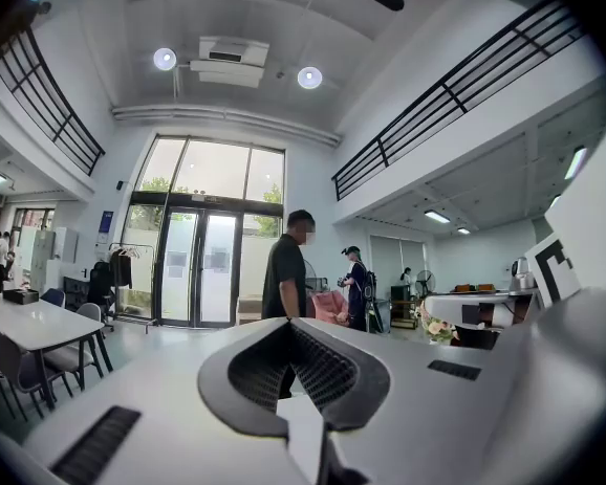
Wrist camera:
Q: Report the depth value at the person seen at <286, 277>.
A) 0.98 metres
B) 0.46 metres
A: A
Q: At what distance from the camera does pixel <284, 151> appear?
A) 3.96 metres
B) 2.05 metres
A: A
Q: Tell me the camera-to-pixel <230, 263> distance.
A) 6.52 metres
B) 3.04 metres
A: B
